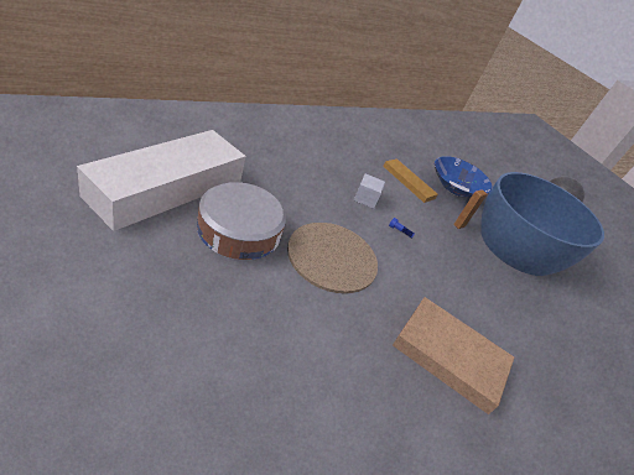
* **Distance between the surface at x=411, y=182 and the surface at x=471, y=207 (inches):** 4
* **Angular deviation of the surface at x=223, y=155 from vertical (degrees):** 89
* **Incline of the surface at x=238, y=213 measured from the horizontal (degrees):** 0
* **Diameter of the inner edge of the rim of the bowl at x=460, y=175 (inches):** 3
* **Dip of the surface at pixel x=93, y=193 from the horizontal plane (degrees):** 89
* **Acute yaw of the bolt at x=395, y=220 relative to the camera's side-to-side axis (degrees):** 35
